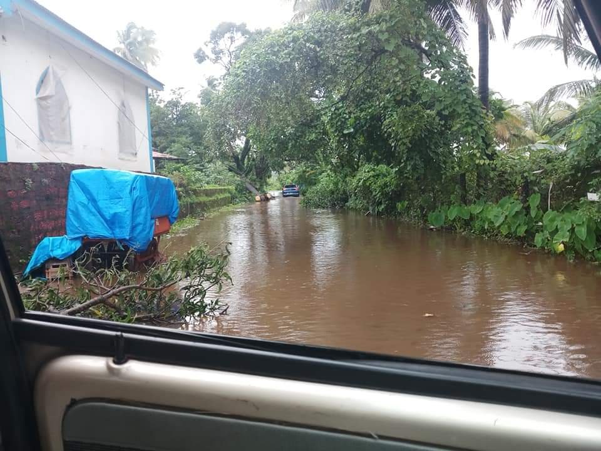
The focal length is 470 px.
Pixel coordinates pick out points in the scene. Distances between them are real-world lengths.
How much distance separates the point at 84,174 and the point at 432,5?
8.53m

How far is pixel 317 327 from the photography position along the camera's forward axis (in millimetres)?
5051

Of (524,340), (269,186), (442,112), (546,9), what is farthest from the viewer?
(269,186)

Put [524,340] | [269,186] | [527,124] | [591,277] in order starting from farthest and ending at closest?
[269,186], [527,124], [591,277], [524,340]

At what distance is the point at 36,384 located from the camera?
51.0 inches

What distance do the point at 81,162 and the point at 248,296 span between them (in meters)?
5.64

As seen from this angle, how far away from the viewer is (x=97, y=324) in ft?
4.50

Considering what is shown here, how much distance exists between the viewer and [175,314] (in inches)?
190

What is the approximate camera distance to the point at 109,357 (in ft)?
4.16

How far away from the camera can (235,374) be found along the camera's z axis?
120cm

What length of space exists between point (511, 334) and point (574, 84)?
1558 cm

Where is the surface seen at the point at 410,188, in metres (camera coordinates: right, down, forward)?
(3.45, -1.15, 14.83)

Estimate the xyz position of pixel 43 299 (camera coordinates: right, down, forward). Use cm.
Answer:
(-212, 61, 390)

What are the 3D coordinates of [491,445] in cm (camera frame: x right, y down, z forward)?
(42, 48, 103)

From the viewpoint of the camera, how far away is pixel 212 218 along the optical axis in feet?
65.2

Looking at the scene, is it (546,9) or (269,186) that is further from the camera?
(269,186)

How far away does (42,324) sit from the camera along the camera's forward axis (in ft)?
4.32

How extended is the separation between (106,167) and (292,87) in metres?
4.72

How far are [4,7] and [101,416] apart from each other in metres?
8.07

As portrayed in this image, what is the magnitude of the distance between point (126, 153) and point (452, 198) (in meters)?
8.44

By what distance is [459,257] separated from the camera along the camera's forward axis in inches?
348

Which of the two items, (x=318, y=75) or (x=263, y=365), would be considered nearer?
(x=263, y=365)

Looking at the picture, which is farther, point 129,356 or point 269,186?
point 269,186
